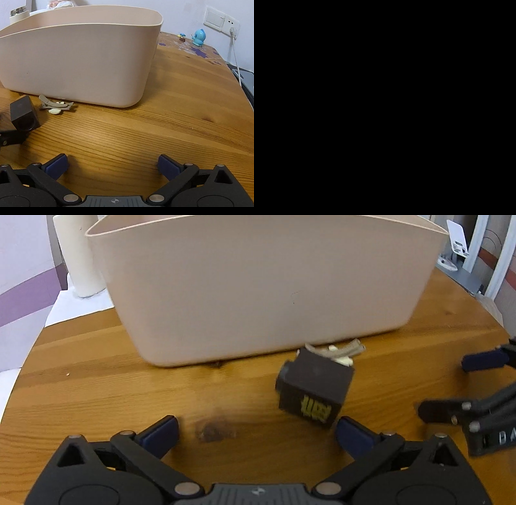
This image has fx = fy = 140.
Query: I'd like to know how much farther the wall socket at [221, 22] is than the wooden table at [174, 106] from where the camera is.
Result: approx. 227 millimeters
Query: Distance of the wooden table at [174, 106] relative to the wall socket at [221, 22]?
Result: approx. 537 millimeters
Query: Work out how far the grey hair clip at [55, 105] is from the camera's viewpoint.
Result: approx. 188 millimeters
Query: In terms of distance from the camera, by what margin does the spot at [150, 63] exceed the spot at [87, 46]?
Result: approx. 34 millimeters
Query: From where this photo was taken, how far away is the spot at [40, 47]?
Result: approx. 135 millimeters
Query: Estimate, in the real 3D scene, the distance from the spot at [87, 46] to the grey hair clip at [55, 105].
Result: approx. 103 millimeters
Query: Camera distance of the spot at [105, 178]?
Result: approx. 135 millimeters
